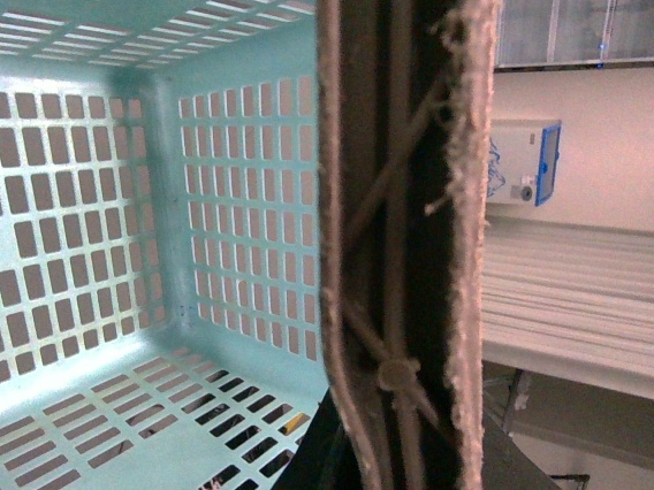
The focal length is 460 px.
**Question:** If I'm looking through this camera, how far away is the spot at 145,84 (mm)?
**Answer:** 317 millimetres

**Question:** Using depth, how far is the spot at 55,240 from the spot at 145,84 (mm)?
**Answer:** 119 millimetres

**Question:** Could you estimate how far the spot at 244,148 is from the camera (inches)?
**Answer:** 11.7 inches

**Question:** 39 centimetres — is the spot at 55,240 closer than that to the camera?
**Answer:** Yep

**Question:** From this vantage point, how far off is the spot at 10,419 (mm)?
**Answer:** 287 millimetres

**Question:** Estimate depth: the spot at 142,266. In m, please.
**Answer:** 0.343 metres

